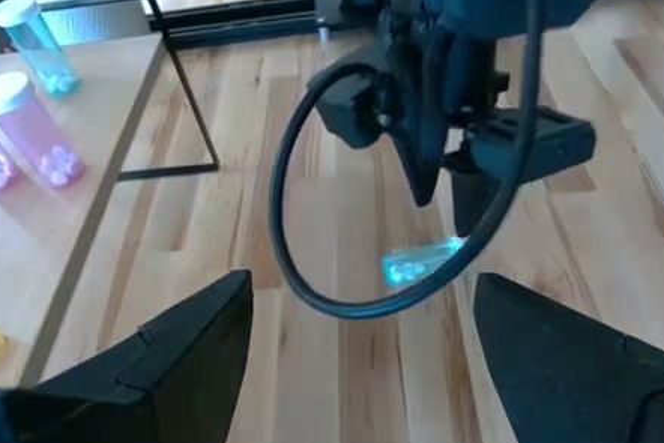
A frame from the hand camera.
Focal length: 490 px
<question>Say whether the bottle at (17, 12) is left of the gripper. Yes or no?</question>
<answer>yes</answer>
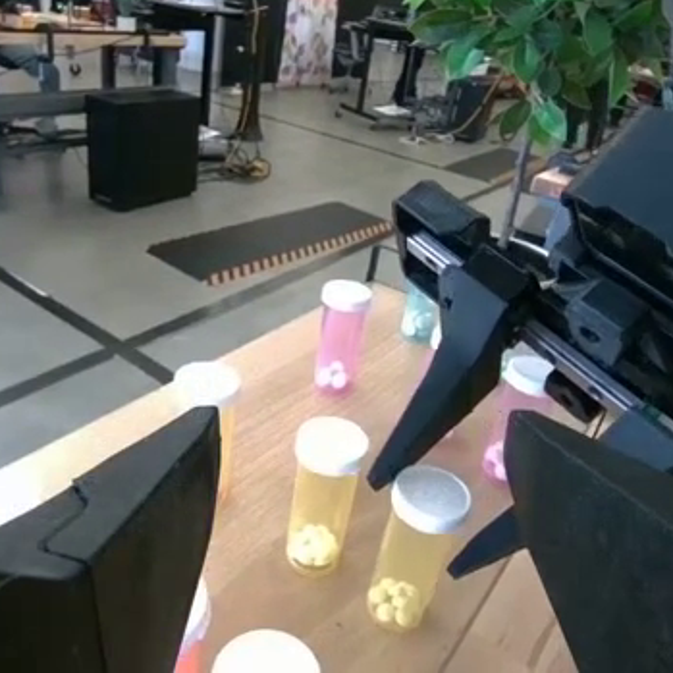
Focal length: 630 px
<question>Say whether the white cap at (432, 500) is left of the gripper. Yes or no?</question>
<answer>no</answer>
